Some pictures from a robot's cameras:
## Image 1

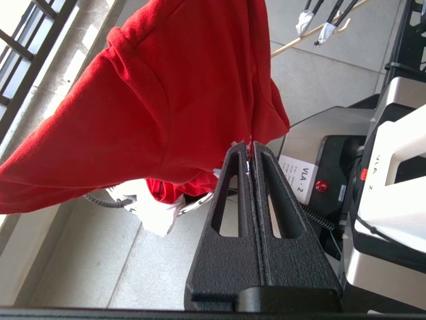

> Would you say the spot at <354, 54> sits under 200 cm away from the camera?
Yes.
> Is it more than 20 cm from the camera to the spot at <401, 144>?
Yes.
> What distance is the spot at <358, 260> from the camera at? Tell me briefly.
43.7 cm, roughly.
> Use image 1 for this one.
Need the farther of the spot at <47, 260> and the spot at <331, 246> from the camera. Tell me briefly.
That's the spot at <47, 260>.
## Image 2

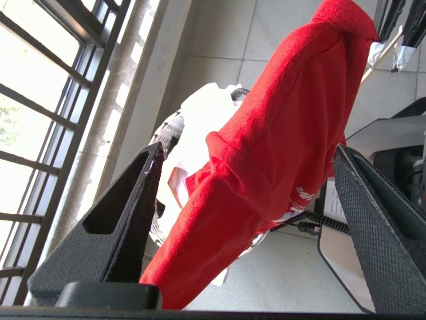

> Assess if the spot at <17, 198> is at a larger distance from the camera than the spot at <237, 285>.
No.
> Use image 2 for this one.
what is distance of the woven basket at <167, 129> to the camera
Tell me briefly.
It's roughly 73.9 cm from the lens.
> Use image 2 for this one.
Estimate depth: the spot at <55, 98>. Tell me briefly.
Looks like 81.6 cm.
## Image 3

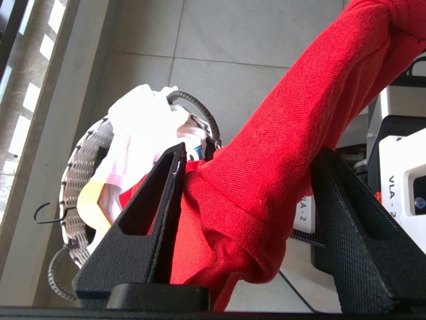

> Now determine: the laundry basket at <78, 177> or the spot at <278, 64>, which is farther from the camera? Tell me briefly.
The spot at <278, 64>, by depth.
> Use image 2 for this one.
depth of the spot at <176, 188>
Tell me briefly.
It's about 69.4 cm away.
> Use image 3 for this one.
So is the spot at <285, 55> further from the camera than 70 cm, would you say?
Yes.
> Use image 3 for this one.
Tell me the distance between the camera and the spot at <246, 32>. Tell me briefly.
Looks like 105.8 cm.
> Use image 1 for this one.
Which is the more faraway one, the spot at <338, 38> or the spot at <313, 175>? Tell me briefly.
Farther: the spot at <338, 38>
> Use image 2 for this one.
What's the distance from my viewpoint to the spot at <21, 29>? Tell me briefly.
It's roughly 62.9 cm from the lens.
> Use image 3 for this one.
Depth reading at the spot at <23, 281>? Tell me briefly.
That's 73.5 cm.
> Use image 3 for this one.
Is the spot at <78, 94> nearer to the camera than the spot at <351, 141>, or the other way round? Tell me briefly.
The spot at <351, 141> sits closer.
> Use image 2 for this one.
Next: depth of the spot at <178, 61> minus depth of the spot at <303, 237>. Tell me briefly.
24.8 cm farther.
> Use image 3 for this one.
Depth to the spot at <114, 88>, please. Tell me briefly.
Estimated at 102.6 cm.
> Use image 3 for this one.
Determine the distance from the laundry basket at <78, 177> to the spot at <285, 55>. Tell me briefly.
The distance is about 80.0 cm.
